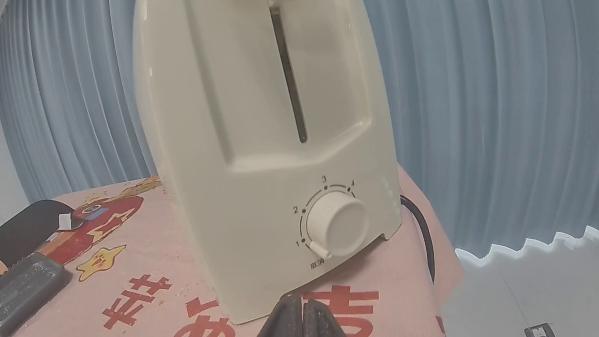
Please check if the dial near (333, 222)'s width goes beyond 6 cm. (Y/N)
N
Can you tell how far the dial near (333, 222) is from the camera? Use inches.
Somewhere near 3.9 in.
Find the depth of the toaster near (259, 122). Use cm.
Estimated at 9.2 cm.
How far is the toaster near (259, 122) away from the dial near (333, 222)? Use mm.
They're about 52 mm apart.
